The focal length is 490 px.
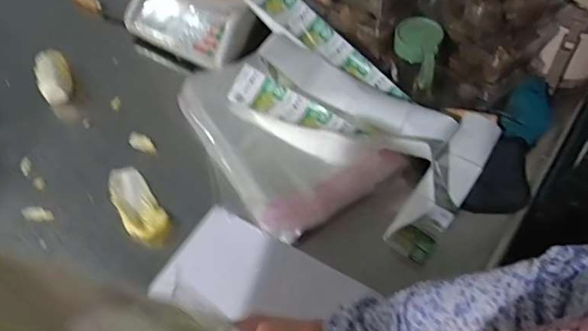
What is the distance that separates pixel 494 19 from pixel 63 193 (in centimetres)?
66.2

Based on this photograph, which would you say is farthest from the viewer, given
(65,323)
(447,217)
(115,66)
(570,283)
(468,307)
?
(115,66)

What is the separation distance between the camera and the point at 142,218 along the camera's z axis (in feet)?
2.286

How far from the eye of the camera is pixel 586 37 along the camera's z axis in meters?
0.712

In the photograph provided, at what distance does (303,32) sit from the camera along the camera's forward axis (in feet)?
2.523

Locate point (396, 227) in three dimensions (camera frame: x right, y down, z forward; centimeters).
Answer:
(13.3, 8.1, 63.3)

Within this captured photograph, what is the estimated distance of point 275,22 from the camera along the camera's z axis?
29.97 inches

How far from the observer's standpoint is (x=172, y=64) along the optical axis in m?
0.919

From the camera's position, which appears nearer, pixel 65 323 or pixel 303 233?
pixel 65 323

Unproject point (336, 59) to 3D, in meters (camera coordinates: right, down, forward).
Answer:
(0.067, -0.165, 0.756)

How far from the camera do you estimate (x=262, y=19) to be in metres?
0.773

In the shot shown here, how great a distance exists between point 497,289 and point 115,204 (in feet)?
1.706

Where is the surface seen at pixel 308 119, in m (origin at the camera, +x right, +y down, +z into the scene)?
(0.022, -0.068, 0.731)

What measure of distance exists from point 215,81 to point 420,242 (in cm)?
40.5

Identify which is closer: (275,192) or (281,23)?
(275,192)

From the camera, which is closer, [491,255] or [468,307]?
[468,307]

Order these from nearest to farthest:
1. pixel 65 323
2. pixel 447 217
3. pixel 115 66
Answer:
pixel 65 323, pixel 447 217, pixel 115 66

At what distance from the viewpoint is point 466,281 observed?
1.411ft

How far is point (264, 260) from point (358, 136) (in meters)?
0.217

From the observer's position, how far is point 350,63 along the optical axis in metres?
0.751

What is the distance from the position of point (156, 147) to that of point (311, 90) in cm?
26.0

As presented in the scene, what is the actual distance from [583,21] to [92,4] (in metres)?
0.859

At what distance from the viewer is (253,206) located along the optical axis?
675 millimetres
